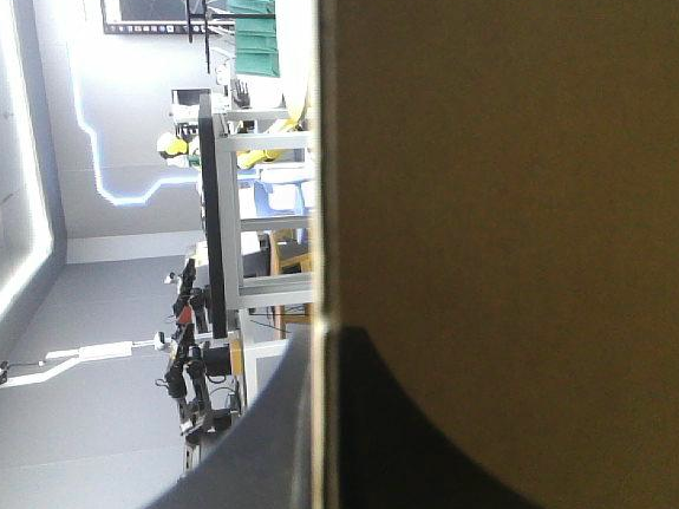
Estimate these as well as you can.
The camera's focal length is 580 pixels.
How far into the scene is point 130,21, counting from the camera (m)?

approx. 4.914m

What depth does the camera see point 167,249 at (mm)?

approx. 5662mm

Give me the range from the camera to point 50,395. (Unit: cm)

approx. 365.7cm

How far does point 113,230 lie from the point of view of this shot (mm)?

approx. 5572mm

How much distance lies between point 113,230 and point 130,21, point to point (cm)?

approx. 193.1cm

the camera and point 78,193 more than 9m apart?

no

